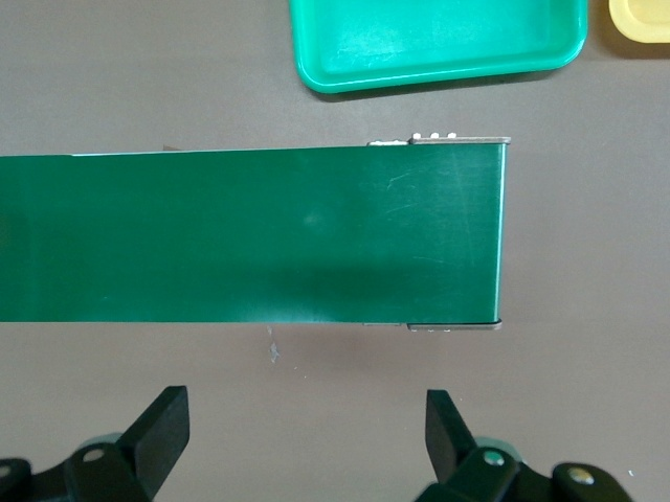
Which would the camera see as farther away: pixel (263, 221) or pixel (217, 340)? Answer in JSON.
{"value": "pixel (217, 340)"}
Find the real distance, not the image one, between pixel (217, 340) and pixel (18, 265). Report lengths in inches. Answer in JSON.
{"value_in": 7.6}
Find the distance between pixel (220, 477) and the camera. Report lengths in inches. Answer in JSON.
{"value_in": 18.4}
